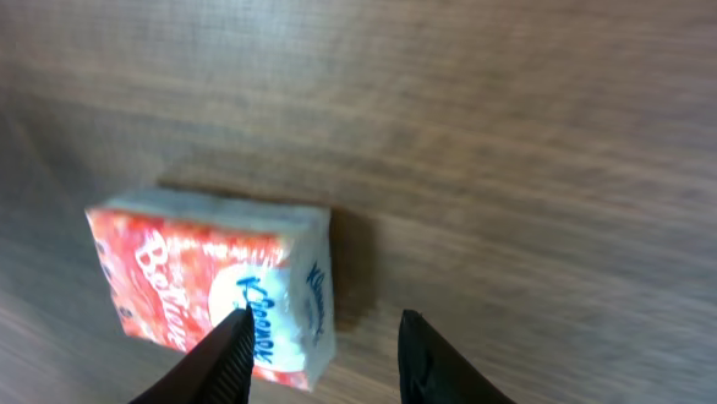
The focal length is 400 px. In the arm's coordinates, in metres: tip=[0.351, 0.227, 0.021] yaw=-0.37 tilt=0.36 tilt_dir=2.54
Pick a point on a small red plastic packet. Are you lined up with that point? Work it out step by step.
Small red plastic packet: pixel (204, 255)
Where the gripper would land: (361, 262)
Error right in the image ≈ -0.035 m
Error up in the image ≈ 0.011 m
Image right, in the arm's axes = (cos(yaw), sin(yaw)) = (cos(-0.37), sin(-0.37)) = (0.932, -0.362)
Image up, in the arm's axes = (-sin(yaw), cos(yaw)) = (0.362, 0.932)
Move = error right × image right + error up × image up = -0.035 × (0.932, -0.362) + 0.011 × (0.362, 0.932) = (-0.029, 0.023) m
Goal = tip + move = (0.351, 0.227) + (-0.029, 0.023) = (0.322, 0.250) m
Distance to move = √((-0.029)² + 0.023²) = 0.037 m
Lined up (within 0.02 m)? 0.037 ≥ 0.02, so no
